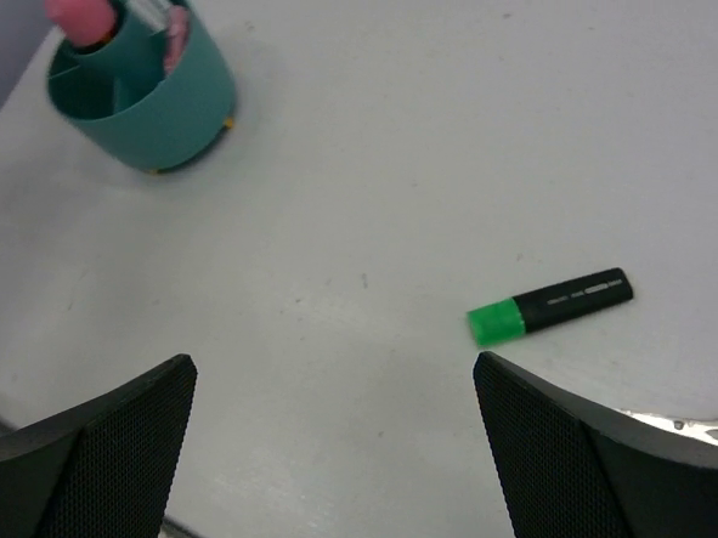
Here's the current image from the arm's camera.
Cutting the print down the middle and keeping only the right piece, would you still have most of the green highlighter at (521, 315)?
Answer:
yes
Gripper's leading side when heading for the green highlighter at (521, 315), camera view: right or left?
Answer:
right
